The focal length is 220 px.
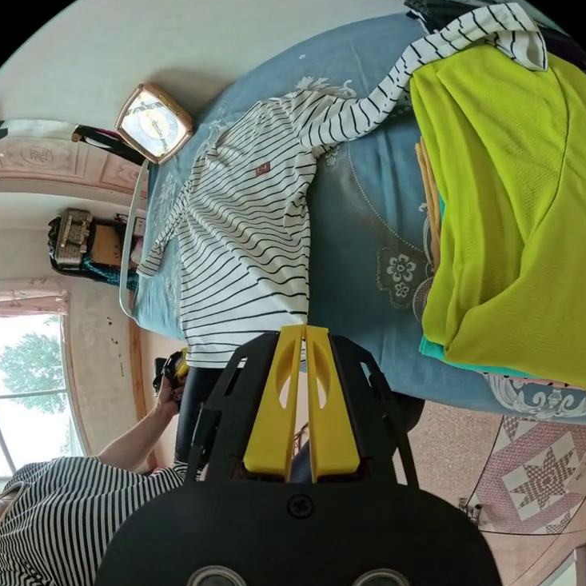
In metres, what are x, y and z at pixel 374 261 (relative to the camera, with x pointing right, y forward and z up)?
(0.125, 0.336, 0.052)

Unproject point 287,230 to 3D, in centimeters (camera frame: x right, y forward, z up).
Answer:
(-1.1, 42.7, 12.0)

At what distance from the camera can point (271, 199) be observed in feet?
1.60

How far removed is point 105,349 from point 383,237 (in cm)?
379.2

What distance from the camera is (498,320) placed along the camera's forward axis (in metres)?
0.10

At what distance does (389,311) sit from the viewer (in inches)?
12.20

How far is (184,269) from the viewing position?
2.269 ft

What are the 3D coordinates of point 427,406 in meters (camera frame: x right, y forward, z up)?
(0.547, 0.725, -0.438)

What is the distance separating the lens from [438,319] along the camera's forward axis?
0.16 m

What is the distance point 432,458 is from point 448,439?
12.3 centimetres

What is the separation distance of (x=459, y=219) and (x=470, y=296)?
2.49 inches

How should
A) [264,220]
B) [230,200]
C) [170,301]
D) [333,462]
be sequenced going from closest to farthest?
[333,462] < [264,220] < [230,200] < [170,301]

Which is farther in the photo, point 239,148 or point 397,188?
point 239,148

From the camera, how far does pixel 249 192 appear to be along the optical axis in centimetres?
53.8

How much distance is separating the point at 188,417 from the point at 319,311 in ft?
1.54

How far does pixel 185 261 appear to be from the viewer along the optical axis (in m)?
0.68

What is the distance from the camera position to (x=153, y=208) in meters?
1.07

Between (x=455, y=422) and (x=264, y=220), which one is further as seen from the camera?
(x=455, y=422)

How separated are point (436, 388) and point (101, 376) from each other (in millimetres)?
3957

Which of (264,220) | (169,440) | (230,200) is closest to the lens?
(264,220)

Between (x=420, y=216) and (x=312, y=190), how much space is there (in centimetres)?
21.5

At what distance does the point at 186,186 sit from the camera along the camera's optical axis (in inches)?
31.09
